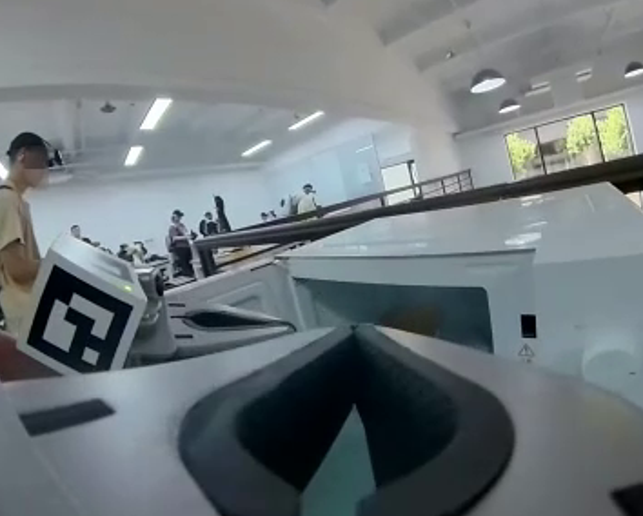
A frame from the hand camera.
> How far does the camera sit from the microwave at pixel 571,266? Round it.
5 in
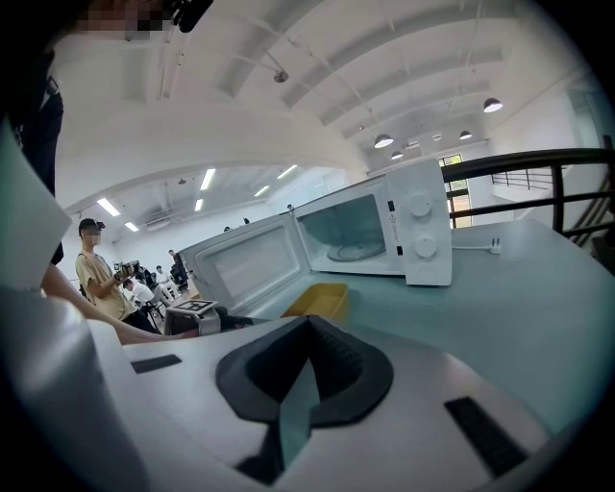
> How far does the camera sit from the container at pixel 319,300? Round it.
14 in
